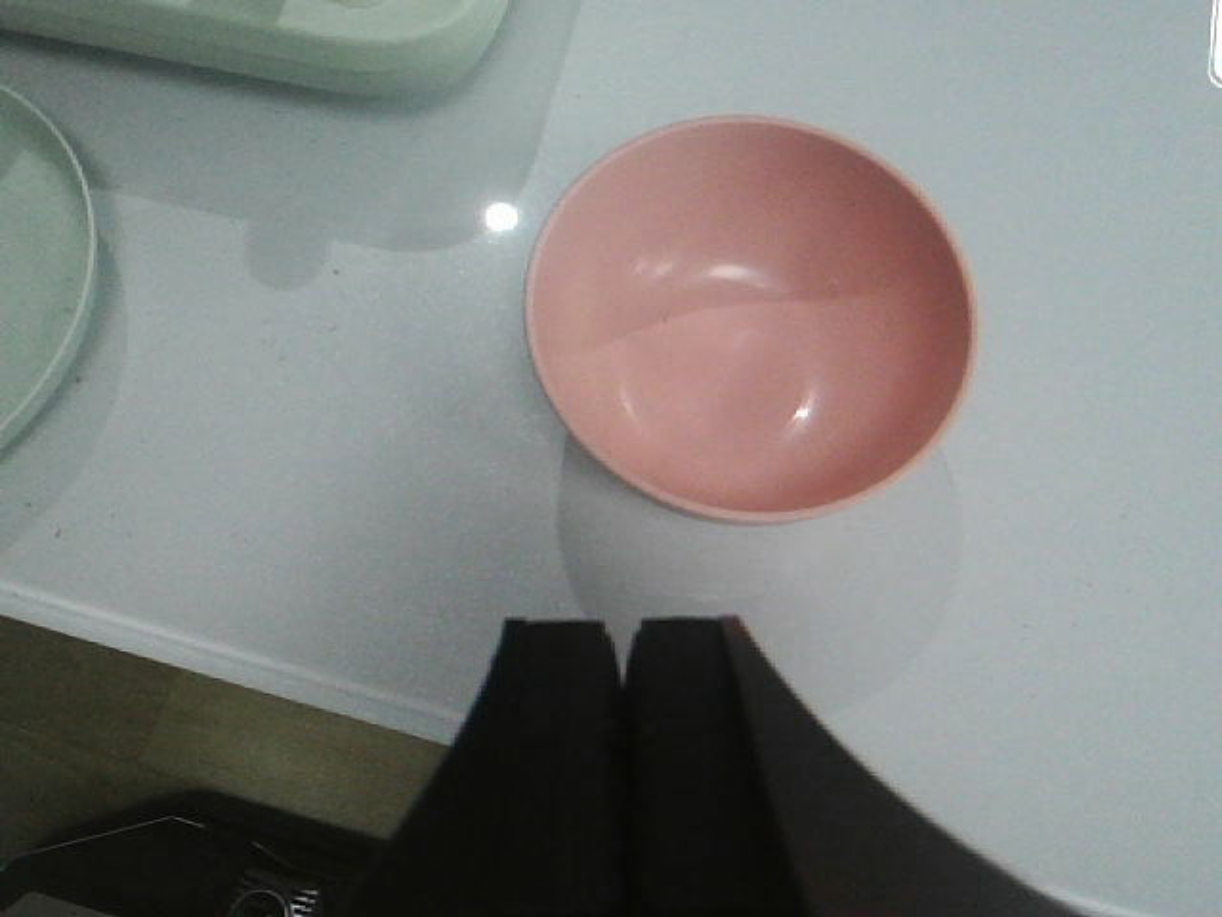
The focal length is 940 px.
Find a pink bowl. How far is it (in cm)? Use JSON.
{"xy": [753, 314], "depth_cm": 33.4}
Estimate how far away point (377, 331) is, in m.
0.34
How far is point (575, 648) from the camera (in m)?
0.10
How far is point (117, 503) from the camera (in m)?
0.32
